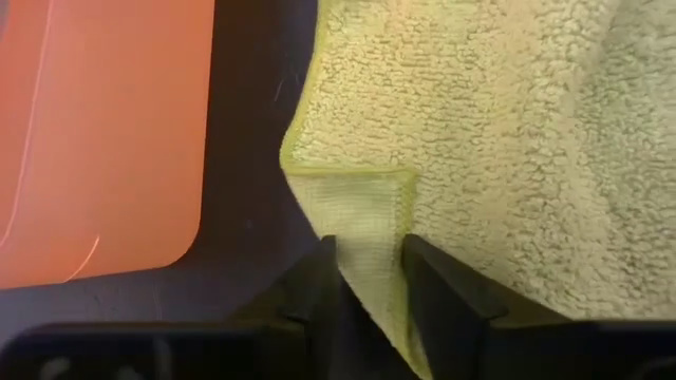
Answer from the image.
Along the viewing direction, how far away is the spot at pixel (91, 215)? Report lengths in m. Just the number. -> 0.10
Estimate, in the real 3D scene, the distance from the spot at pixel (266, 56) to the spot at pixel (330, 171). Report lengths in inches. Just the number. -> 3
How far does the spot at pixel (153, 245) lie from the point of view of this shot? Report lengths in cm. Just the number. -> 12
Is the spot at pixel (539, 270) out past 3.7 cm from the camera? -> yep
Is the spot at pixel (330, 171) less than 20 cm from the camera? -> yep
